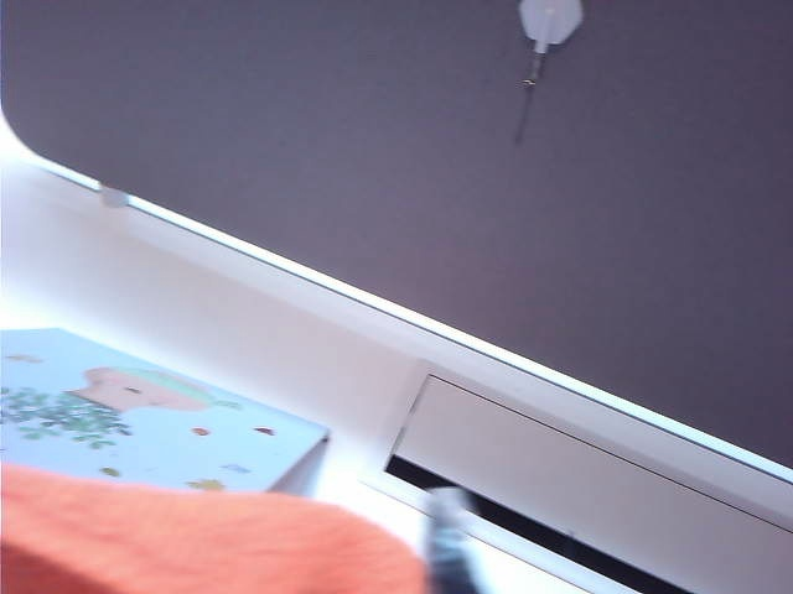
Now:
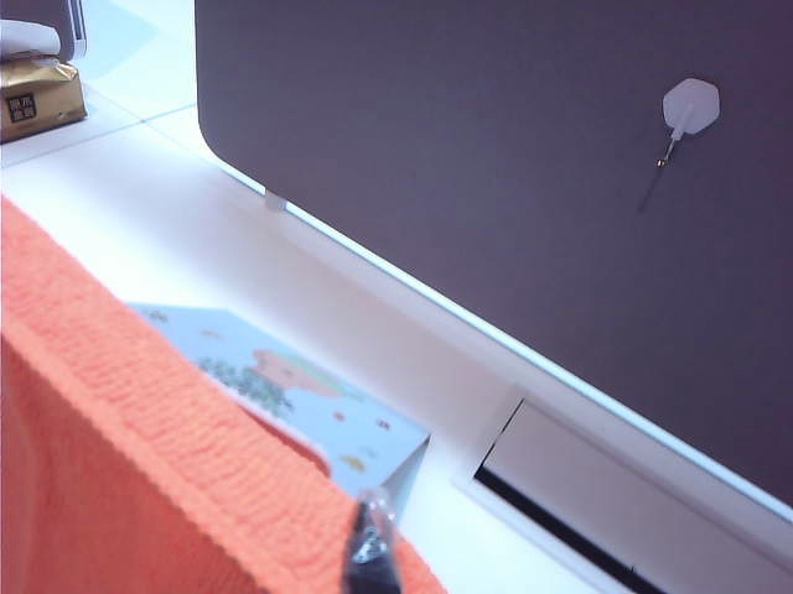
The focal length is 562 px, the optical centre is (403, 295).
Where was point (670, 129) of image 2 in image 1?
[533, 41]
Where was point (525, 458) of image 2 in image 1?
[440, 437]
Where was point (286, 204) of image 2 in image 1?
[128, 198]
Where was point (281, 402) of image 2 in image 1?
[112, 429]
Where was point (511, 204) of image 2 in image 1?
[379, 156]
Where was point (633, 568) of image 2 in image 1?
[572, 534]
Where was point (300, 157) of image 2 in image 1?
[130, 137]
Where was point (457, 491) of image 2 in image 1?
[369, 490]
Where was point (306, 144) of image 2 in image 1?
[133, 120]
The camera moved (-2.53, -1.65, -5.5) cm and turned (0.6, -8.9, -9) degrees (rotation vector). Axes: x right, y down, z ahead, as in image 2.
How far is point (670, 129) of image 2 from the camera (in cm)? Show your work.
Match in image 1: (533, 41)
Lens distortion: small
Without the rotation = (533, 41) rotated by (-0.6, 8.9, 9) degrees = (669, 66)
Parallax in y = 66 - 129 = -63 px
Pixels from centre = 66 - 295 = -229 px
Depth = (focal length × move down - pixels from centre × move ahead) / parallax = (562 × (-1.65) - (-229) × (-5.5)) / (-63) = (-927.3 - 1259.5) / (-63) = -2186.8 / (-63) = 34.7 cm
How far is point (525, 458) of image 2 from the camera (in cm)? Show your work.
Match in image 1: (440, 437)
Lens distortion: small
Without the rotation = (440, 437) rotated by (-0.6, 8.9, 9) degrees = (505, 457)
Parallax in x = 505 - 525 = -20 px
Pixels from centre = 505 - 403 = 102 px
Depth = (focal length × move right - pixels from centre × move ahead) / parallax = (562 × (-2.53) - 102 × (-5.5)) / (-20) = (-1421.86 - (-561)) / (-20) = -860.86 / (-20) = 43.0 cm
